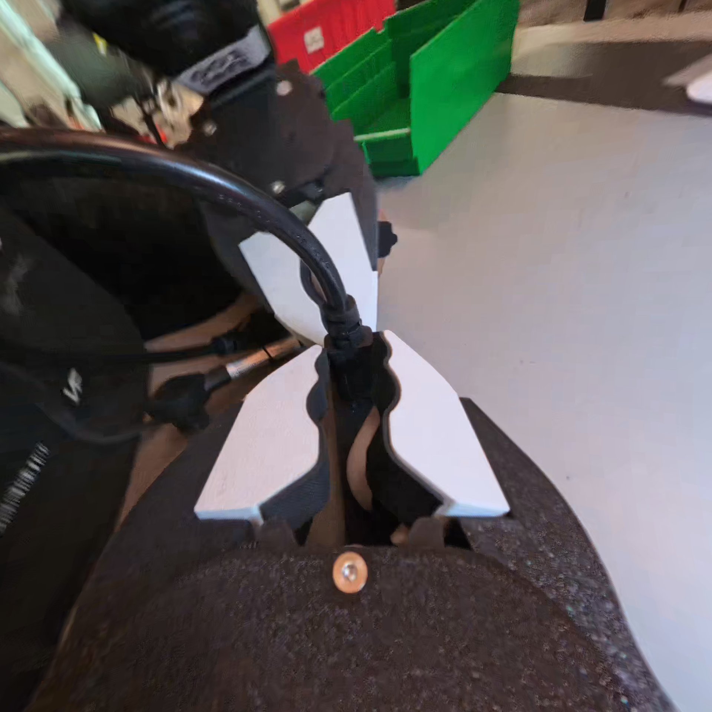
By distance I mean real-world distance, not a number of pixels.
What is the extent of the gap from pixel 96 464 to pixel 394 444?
25.0 cm

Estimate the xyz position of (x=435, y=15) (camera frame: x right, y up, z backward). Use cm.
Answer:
(11.7, 49.8, -43.7)

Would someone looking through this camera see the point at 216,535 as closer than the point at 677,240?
Yes

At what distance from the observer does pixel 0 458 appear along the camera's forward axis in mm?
171

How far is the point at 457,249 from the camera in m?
0.249

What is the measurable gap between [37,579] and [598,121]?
558 millimetres

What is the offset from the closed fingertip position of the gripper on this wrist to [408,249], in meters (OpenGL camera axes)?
(0.048, 0.089, -0.128)

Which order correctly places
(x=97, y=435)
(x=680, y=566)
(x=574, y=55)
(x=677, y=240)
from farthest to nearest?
(x=574, y=55) > (x=97, y=435) > (x=677, y=240) > (x=680, y=566)

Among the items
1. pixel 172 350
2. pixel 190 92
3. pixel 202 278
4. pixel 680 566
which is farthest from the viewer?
pixel 202 278

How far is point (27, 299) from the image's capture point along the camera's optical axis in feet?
0.729

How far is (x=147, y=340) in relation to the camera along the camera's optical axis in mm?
343

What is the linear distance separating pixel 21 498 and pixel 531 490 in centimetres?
26.3

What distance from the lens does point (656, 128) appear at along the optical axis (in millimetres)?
252

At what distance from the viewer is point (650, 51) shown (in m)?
0.333

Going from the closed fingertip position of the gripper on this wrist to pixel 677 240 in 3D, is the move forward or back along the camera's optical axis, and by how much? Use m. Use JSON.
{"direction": "forward", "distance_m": 0.039}

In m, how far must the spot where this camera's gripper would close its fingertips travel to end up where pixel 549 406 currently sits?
0.106

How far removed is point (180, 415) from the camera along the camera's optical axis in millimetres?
196

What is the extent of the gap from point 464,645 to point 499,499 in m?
0.029

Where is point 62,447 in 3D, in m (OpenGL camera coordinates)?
(-0.198, -0.062, -0.202)

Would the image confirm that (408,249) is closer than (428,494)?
No

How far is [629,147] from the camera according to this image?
251 mm

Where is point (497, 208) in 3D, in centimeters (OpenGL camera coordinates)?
(12.5, 13.1, -26.4)

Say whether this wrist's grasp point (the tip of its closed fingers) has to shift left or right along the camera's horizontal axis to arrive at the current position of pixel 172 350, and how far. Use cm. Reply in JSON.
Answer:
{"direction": "left", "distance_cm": 16.0}

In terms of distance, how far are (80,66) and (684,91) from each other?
6.603m

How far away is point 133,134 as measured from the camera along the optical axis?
3.183 m

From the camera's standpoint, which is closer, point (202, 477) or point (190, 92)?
point (202, 477)

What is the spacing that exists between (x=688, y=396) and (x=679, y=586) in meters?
0.079
